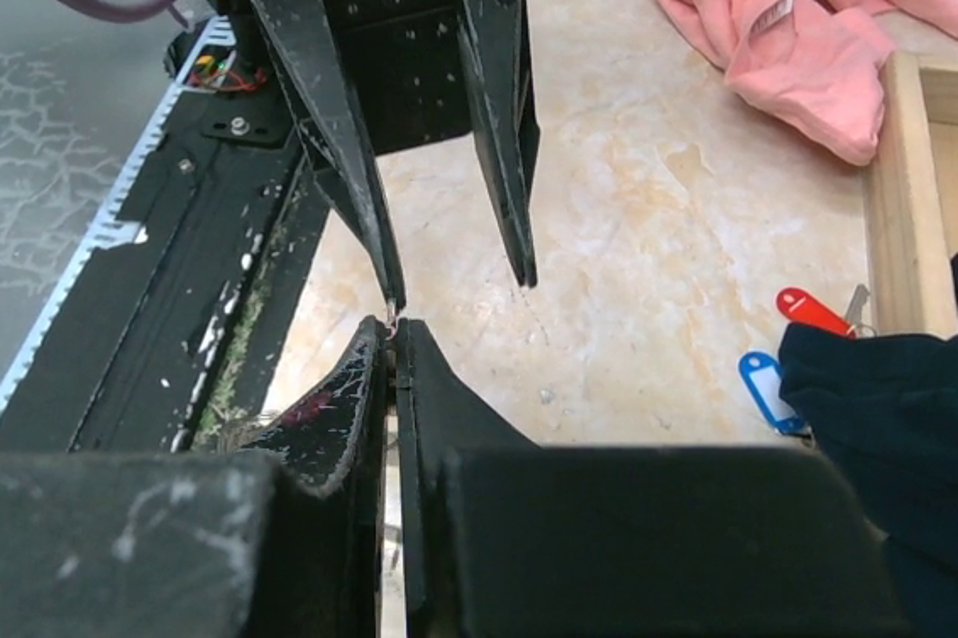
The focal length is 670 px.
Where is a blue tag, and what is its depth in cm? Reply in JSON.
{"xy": [760, 373], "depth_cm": 38.1}
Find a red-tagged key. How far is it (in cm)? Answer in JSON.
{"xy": [798, 305], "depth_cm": 40.2}
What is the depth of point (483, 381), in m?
0.395
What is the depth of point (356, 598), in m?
0.062
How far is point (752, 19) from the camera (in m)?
0.481
